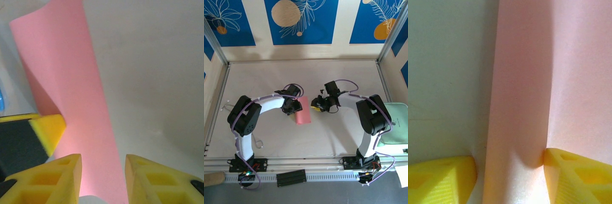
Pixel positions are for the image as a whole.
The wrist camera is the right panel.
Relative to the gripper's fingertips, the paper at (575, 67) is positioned 3.2 centimeters to the right, 4.4 centimeters up and 0.8 centimeters forward.
